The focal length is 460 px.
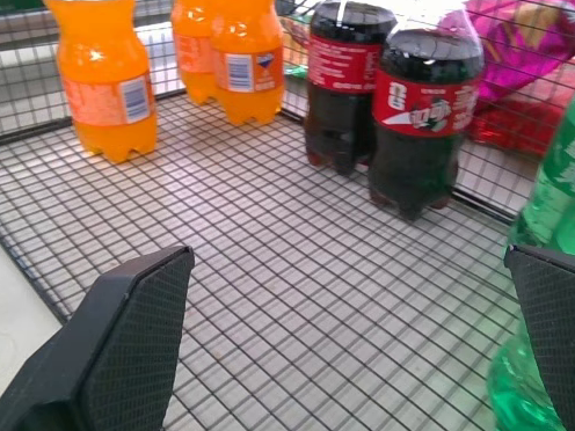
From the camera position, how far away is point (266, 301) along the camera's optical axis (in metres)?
0.259

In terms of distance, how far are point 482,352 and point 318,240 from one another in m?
0.122

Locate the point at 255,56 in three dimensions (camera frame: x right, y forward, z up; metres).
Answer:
(-0.026, 0.386, 0.132)

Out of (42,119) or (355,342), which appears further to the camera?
(42,119)

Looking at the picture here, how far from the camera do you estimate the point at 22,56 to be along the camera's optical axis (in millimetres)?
454

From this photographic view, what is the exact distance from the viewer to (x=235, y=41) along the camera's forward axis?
0.380 m

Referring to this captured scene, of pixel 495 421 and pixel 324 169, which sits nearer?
pixel 495 421

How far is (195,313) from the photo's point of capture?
0.252m

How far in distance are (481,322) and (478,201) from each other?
116 mm

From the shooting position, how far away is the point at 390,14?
0.980 feet

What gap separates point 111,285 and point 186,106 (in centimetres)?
41.9

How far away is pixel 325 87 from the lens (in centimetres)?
31.6

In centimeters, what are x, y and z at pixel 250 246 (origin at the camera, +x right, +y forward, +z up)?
(-2.3, 29.9, -2.0)

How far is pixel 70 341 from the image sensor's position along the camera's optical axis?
0.065 metres

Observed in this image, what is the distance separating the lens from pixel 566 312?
0.078 m

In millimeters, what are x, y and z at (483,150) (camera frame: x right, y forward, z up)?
(175, 403, 58)

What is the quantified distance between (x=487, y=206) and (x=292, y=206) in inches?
5.64

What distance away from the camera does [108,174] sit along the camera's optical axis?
36.7cm

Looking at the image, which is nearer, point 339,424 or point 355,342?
point 339,424

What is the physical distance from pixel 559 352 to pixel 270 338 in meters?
0.174

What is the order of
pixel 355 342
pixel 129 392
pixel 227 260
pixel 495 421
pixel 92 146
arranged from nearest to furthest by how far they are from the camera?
pixel 129 392
pixel 495 421
pixel 355 342
pixel 227 260
pixel 92 146

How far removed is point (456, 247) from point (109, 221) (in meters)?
0.235

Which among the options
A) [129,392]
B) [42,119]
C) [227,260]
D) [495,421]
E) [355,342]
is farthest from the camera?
[42,119]
